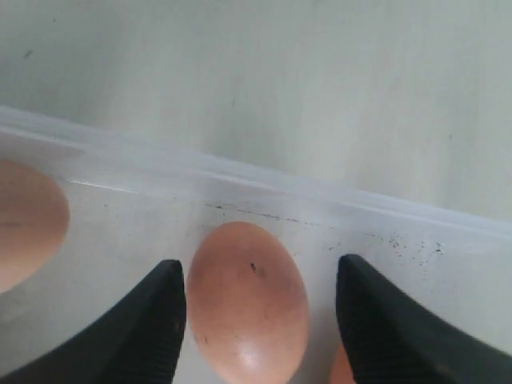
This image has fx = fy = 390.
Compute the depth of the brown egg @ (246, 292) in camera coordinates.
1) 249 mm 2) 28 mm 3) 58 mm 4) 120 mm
4) 120 mm
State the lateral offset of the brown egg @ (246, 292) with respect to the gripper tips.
Left by 4 mm.
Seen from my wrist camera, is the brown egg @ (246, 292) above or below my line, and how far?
Down by 2 mm.
